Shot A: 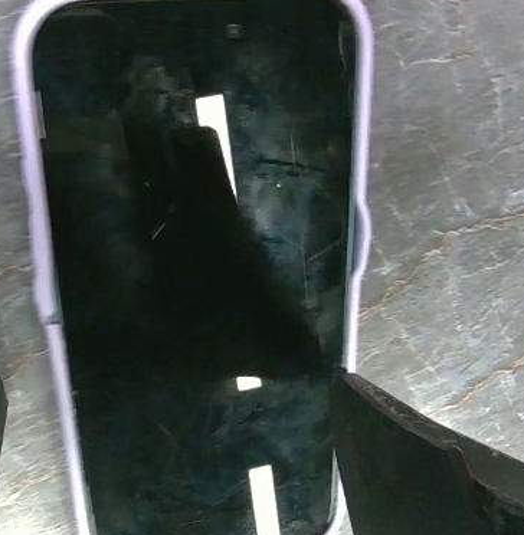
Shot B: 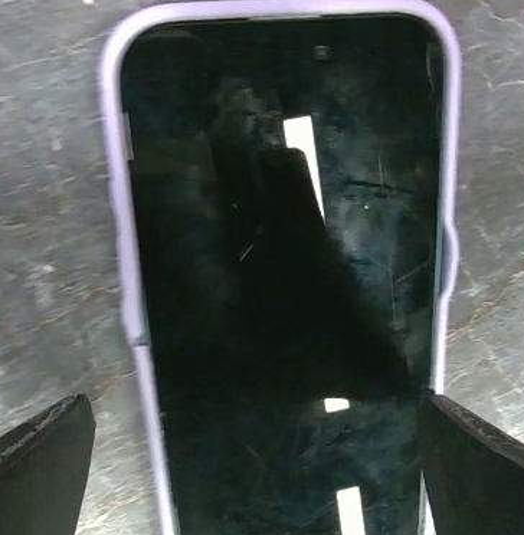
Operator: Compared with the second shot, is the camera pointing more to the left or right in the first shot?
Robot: Right
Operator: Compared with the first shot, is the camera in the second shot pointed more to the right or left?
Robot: Left
